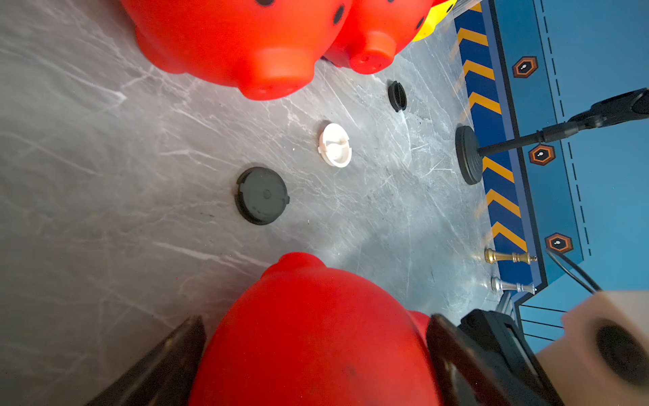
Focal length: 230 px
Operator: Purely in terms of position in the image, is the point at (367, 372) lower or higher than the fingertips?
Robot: lower
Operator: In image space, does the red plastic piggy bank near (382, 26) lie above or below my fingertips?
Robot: above
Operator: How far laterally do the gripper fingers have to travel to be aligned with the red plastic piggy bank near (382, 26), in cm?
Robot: 4.1 right
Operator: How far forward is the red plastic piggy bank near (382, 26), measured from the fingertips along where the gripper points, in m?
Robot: 0.115
